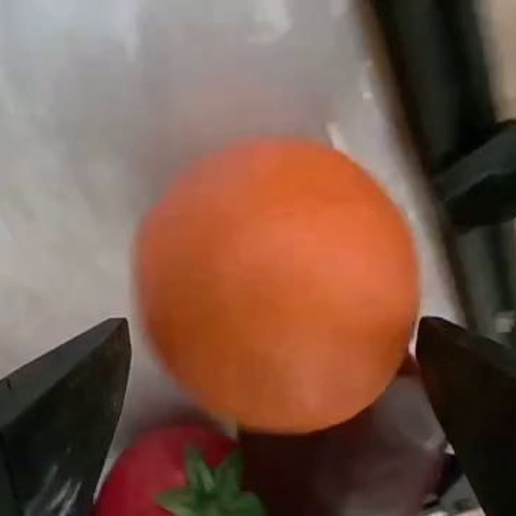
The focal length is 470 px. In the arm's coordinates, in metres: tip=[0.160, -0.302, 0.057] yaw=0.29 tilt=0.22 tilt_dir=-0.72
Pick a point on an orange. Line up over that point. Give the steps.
Orange: pixel (277, 280)
Spot straight below the gripper: (275, 339)
Error right in the image ≈ -0.002 m
Error up in the image ≈ 0.019 m
Image right, in the arm's axes = (cos(yaw), sin(yaw)) = (cos(0.29), sin(0.29)) = (0.958, 0.286)
Image up, in the arm's axes = (-sin(yaw), cos(yaw)) = (-0.286, 0.958)
Move = error right × image right + error up × image up = -0.002 × (0.958, 0.286) + 0.019 × (-0.286, 0.958) = (-0.007, 0.018) m
Goal = tip + move = (0.160, -0.302) + (-0.007, 0.018) = (0.153, -0.284) m
Length of the move = √((-0.007)² + 0.018²) = 0.019 m
Lined up already (within 0.02 m)? 0.019 < 0.02, so yes
